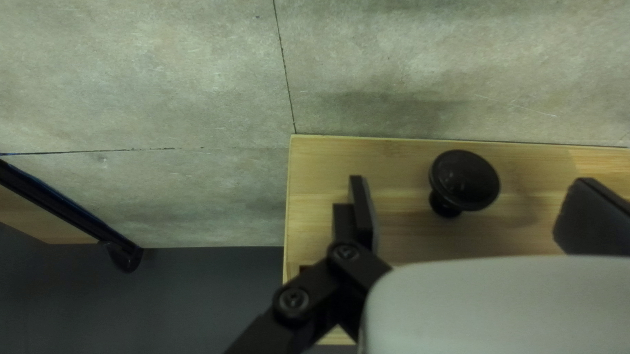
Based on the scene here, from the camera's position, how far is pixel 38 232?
56.0cm

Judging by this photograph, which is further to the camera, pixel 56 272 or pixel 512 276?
pixel 56 272

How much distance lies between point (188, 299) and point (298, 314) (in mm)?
585

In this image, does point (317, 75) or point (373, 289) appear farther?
point (317, 75)

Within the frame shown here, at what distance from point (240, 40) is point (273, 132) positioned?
10.2cm

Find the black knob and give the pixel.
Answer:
(465,180)

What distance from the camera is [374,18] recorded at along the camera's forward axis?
0.220 m

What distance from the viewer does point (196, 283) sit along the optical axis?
2.021 feet

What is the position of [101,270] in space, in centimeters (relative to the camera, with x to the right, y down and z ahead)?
(-38.4, 16.8, 63.1)

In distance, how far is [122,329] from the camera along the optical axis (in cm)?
59.7

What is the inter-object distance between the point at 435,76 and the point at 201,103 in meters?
0.186

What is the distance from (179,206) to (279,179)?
159 mm

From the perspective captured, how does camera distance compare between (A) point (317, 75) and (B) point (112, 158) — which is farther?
(B) point (112, 158)

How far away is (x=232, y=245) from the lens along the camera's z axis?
0.612 metres

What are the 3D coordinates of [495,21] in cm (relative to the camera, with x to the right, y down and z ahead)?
(11.4, -9.9, 22.2)

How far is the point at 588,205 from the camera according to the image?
0.132m

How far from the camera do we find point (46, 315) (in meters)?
0.610

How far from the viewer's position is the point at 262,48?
0.241 metres
